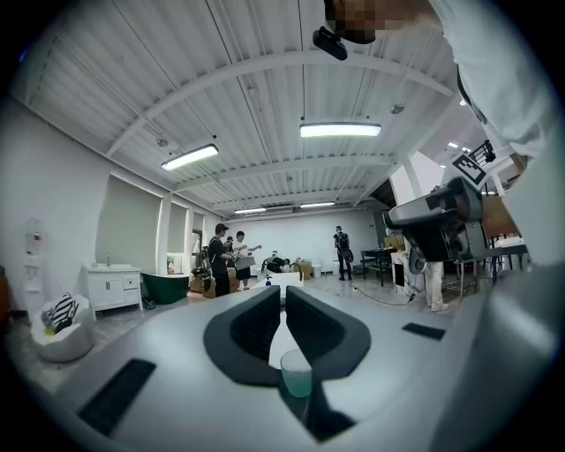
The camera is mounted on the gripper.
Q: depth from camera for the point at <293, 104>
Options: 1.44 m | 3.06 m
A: 1.44 m
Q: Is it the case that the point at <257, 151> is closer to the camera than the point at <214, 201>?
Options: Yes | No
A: Yes
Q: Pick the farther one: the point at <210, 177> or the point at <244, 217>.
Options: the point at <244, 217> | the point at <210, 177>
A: the point at <244, 217>
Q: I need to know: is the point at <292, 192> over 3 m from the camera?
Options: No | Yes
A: Yes
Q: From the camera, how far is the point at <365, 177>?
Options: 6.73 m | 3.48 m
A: 3.48 m
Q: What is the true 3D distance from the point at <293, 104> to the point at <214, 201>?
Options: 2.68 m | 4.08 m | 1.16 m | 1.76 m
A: 4.08 m
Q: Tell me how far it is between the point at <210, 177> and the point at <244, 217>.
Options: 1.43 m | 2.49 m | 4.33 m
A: 2.49 m
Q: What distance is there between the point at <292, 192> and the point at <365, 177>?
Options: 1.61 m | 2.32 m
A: 2.32 m
